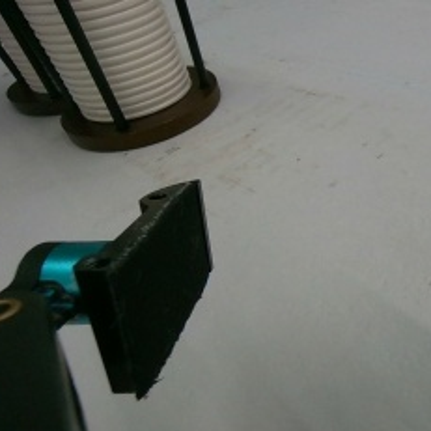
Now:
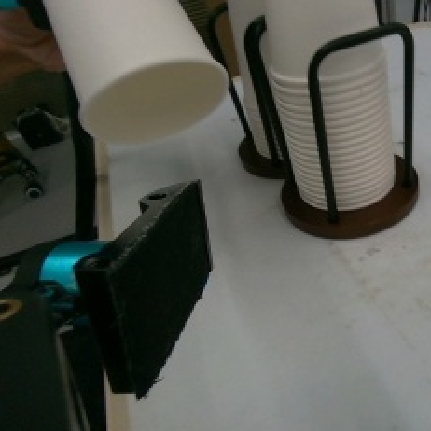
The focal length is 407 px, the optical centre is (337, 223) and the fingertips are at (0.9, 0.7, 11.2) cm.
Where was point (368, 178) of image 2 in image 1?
[157, 82]
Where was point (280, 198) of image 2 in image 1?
[62, 128]
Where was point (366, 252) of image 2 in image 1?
[165, 152]
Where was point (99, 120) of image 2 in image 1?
out of view
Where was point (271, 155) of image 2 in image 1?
[48, 90]
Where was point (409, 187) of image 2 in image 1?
[207, 87]
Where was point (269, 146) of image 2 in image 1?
[44, 83]
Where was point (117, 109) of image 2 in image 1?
out of view
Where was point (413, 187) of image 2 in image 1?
[211, 87]
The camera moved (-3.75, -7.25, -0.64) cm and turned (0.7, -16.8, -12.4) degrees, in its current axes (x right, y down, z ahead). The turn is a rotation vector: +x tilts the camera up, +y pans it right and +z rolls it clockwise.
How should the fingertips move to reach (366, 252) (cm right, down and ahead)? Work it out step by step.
In image 1: (165, 152)
Lens distortion: small
Without the rotation = (165, 152) rotated by (-0.7, 16.8, 12.4) degrees = (310, 141)
Shift in y = 141 - 252 = -111 px
Pixels from centre = 141 - 223 = -82 px
Depth = (focal length * move down - pixels from centre * move ahead) / shift = (407 * (-7.25) - (-82) * (-0.64)) / (-111) = (-2950.75 - 52.48) / (-111) = -3003.23 / (-111) = 27.1 cm
Right of the camera = (x - centre x) * depth / focal length = (366 - 337) * 27.1 / 407 = 1.9 cm
Down from the camera = (y - centre y) * depth / focal length = (252 - 223) * 27.1 / 407 = 1.9 cm
From the fingertips = (right, down, depth) - fingertips = (1.9, 1.9, 27.1) - (0.9, 0.7, 11.2) = (1.0, 1.2, 15.9) cm
Between the fingers? no
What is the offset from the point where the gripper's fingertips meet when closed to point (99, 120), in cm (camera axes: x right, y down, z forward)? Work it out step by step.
In image 1: out of view, so can't triangulate
Depth by eye ≈ 18.2 cm
Right of the camera = (x - centre x) * depth / focal length = (99 - 337) * 18.2 / 407 = -10.6 cm
Down from the camera = (y - centre y) * depth / focal length = (120 - 223) * 18.2 / 407 = -4.6 cm
From the fingertips = (right, down, depth) - fingertips = (-10.6, -4.6, 18.2) - (0.9, 0.7, 11.2) = (-11.5, -5.3, 7.0) cm
Between the fingers? no
